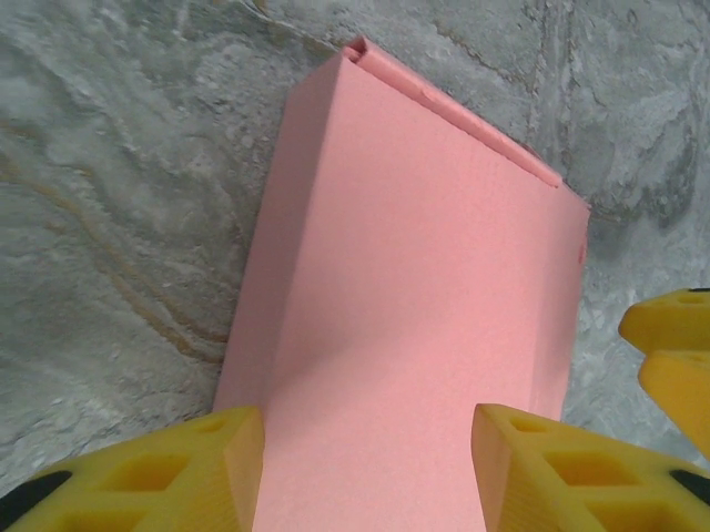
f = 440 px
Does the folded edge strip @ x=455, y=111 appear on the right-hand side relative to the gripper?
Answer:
yes
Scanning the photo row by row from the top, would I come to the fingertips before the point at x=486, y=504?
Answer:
Yes.
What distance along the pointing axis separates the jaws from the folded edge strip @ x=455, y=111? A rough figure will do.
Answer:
Something like 7 cm.
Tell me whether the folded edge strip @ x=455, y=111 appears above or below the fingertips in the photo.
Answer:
In the photo, the folded edge strip @ x=455, y=111 is above the fingertips.
